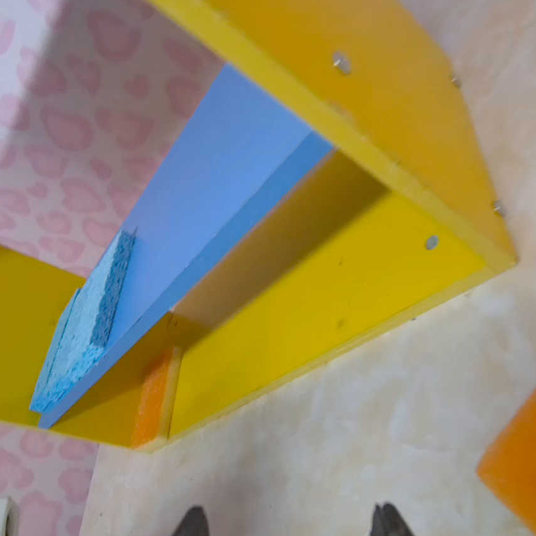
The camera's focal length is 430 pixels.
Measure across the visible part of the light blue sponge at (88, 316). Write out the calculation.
True span ~ 16.9 cm
Endpoints: (58, 400), (121, 230)
Span in the image = sqrt((121 - 58)**2 + (400 - 230)**2) = 181 px
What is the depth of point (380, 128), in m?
0.188
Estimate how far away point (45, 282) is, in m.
0.567
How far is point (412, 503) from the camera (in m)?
0.240
